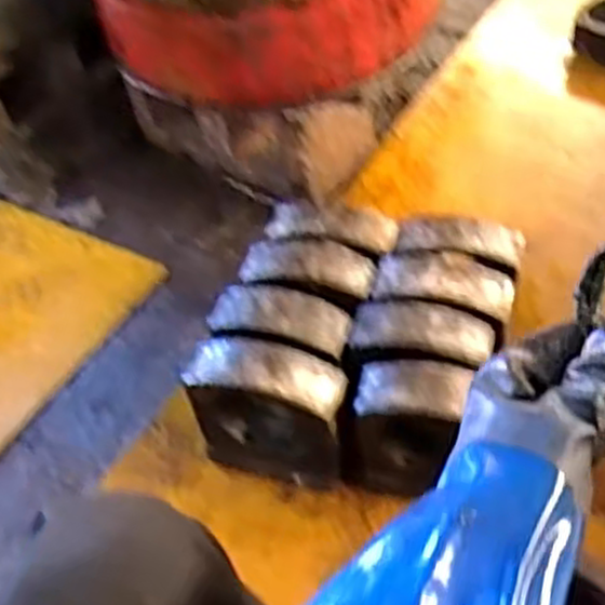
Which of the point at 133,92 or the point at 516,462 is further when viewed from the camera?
the point at 133,92

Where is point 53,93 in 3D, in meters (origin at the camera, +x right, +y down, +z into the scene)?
(-0.462, -0.391, 1.566)

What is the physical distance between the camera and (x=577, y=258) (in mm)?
1181

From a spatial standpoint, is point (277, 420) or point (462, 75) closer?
point (277, 420)

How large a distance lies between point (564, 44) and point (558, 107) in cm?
19.5

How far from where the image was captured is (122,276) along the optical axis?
129.4 cm

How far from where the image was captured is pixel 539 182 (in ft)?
4.30

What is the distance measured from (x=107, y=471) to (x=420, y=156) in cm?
71.3

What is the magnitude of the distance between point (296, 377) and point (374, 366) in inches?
3.43

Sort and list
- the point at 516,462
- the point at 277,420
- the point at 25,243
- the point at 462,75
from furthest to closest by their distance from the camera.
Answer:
1. the point at 462,75
2. the point at 25,243
3. the point at 277,420
4. the point at 516,462

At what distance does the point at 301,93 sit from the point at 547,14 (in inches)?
28.93

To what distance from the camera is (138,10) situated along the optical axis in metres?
1.15

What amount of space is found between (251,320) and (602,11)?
3.364 ft

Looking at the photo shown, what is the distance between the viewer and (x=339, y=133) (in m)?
1.35

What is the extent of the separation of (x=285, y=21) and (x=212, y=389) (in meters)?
0.50

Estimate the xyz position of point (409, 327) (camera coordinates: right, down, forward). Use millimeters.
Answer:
(121, 29, 923)

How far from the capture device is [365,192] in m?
1.35

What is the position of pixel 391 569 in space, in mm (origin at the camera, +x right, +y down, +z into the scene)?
(41, 120, 377)

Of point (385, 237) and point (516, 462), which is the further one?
point (385, 237)

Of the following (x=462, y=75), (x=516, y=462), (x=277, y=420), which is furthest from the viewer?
(x=462, y=75)

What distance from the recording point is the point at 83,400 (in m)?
1.18

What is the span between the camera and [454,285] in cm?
96.9

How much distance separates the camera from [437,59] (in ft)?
5.25
